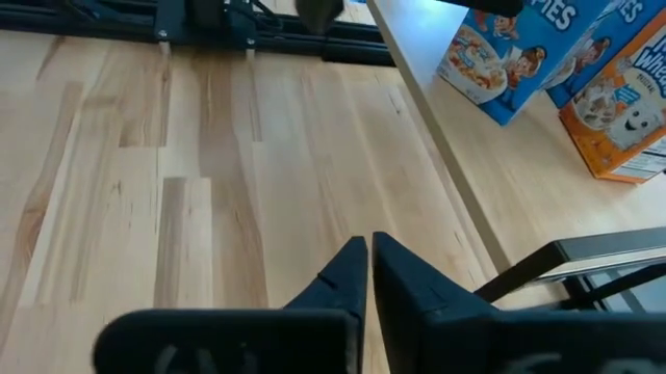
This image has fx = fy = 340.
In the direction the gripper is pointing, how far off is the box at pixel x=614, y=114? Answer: 14.7cm
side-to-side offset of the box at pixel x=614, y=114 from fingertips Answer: 18.6cm right
